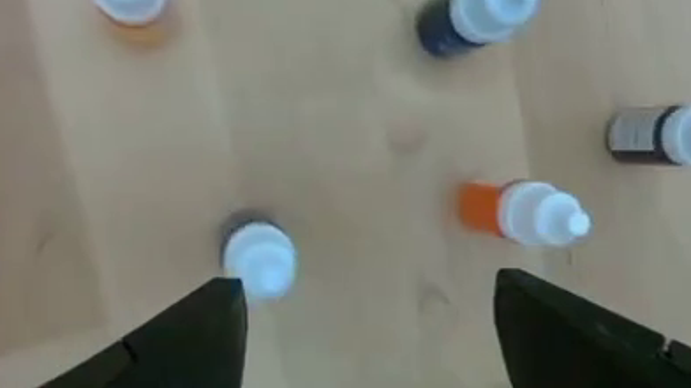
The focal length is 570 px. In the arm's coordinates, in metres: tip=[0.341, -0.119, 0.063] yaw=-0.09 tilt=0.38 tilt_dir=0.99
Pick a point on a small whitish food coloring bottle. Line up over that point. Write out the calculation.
Small whitish food coloring bottle: at (686, 134)
Going straight down, the gripper lands at: (304, 245)
Error right in the picture: about 0.107 m
Error up in the picture: about 0.034 m
Picture right, in the arm's axes = (cos(yaw), sin(yaw)) = (cos(-0.09), sin(-0.09)) = (0.996, -0.090)
Picture up, in the arm's axes = (-sin(yaw), cos(yaw)) = (0.090, 0.996)
Move = error right * picture right + error up * picture up = 0.107 * (0.996, -0.090) + 0.034 * (0.090, 0.996) = (0.110, 0.024) m
Target = tip + move = (0.341, -0.119) + (0.110, 0.024) = (0.451, -0.095) m
Length of the move = sqrt(0.110^2 + 0.024^2) = 0.113 m
Lined up already (within 0.02 m)? 0.113 >= 0.02, so no
